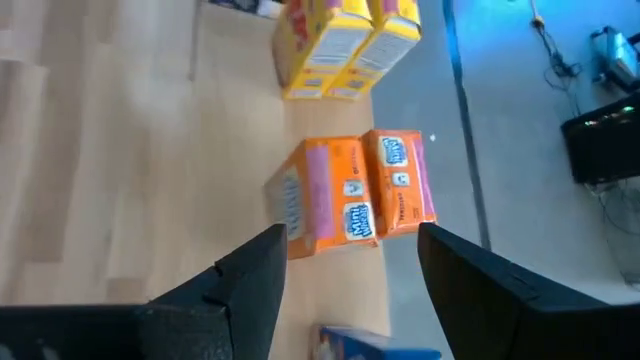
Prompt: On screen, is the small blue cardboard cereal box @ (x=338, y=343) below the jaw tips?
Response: Yes.

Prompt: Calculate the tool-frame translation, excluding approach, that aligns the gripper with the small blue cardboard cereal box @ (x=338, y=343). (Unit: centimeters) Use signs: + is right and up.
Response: [-0.1, -14.1]

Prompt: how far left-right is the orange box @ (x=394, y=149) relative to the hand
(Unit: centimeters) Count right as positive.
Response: 3.6

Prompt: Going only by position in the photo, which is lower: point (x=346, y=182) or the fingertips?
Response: The fingertips.

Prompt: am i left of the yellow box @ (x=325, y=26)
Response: No.

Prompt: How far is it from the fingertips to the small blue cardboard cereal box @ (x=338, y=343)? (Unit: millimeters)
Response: 165

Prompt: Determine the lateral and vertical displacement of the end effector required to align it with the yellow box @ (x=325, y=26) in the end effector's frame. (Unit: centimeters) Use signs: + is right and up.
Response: [-1.1, 7.8]

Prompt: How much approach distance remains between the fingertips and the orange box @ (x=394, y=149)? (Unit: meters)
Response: 0.119

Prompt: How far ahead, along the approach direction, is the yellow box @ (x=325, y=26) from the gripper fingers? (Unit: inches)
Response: 6.5

